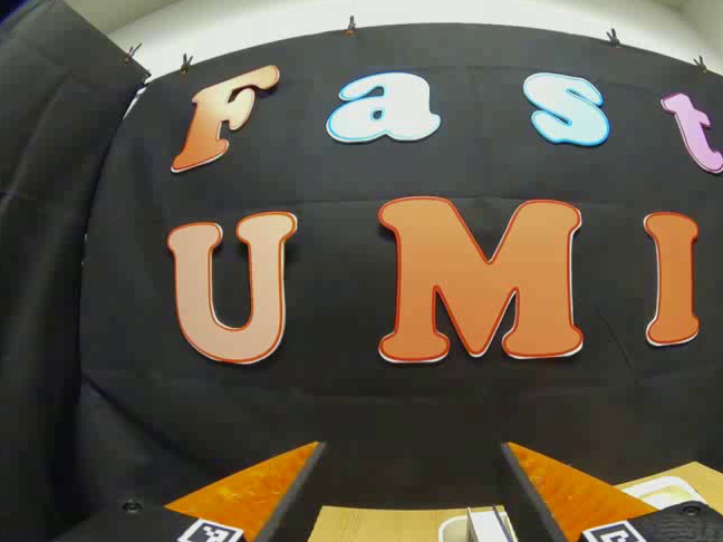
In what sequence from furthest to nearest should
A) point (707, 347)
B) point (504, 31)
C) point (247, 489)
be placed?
point (504, 31), point (707, 347), point (247, 489)

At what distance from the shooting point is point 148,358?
702 mm

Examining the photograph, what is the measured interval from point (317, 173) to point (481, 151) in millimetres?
331

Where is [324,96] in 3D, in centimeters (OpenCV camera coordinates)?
(-9.9, -45.8, 73.5)

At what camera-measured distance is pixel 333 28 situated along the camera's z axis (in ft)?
2.568

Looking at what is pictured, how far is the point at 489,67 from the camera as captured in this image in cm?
69.1

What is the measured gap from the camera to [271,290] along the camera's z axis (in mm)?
662

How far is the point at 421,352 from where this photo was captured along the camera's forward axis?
0.591 m

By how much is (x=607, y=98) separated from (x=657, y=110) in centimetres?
16.0

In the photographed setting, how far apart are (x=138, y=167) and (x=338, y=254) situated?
64.5 cm

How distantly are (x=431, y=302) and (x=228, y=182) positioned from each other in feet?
1.700

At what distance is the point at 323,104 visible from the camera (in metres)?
0.730

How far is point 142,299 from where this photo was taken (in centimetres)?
72.4

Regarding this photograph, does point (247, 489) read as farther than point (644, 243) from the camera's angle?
No

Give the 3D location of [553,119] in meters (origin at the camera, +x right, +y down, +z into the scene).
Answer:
(0.398, -0.383, 0.625)

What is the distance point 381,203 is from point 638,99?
2.423 feet

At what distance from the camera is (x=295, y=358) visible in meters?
0.640

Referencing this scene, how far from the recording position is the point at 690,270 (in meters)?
0.501

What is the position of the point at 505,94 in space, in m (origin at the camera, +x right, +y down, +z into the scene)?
(0.307, -0.464, 0.668)

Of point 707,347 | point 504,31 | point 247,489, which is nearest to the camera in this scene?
point 247,489

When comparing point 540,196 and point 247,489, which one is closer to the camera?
point 247,489

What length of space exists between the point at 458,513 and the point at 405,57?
118.5cm

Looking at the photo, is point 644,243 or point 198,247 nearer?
point 644,243
